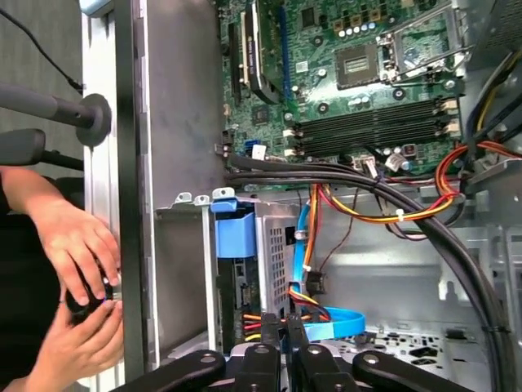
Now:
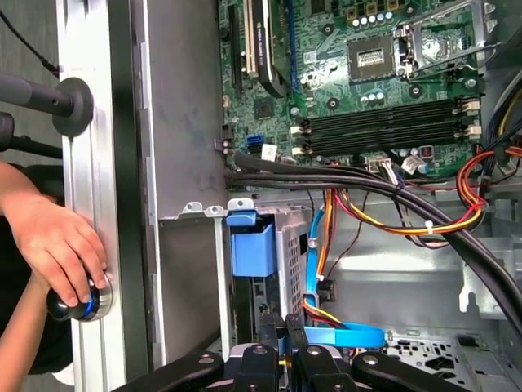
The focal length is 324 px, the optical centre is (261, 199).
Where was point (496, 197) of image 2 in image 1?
[475, 190]
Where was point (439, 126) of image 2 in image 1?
[420, 126]
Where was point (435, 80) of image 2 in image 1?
[416, 83]
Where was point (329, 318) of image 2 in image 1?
[309, 301]
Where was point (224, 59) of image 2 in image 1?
[225, 71]
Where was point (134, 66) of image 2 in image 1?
[135, 77]
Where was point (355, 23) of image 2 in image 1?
[341, 34]
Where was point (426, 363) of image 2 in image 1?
[411, 352]
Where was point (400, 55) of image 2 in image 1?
[384, 61]
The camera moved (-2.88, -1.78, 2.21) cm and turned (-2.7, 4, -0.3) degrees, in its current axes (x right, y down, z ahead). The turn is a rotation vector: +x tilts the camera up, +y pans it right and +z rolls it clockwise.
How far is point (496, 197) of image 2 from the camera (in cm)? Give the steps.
Match in image 1: (475, 190)
Lens distortion: small
With the camera's turn undone = (475, 190) rotated by (2.7, -4, 0.3) degrees = (444, 176)
Disparity in x = 444 - 496 = -52 px
Pixels from centre = 444 - 261 = 183 px
Depth = (focal length * move right - pixels from centre * move ahead) / disparity = (324 * (-2.88) - 183 * 2.21) / (-52) = (-933.12 - 404.43) / (-52) = -1337.55 / (-52) = 25.7 cm
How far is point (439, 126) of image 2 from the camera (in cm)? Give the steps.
Match in image 1: (420, 126)
Lens distortion: small
With the camera's turn undone = (420, 126) rotated by (2.7, -4, 0.3) degrees = (395, 113)
Disparity in x = 395 - 439 = -44 px
Pixels from centre = 395 - 261 = 134 px
Depth = (focal length * move right - pixels from centre * move ahead) / disparity = (324 * (-2.88) - 134 * 2.21) / (-44) = (-933.12 - 296.14) / (-44) = -1229.26 / (-44) = 27.9 cm
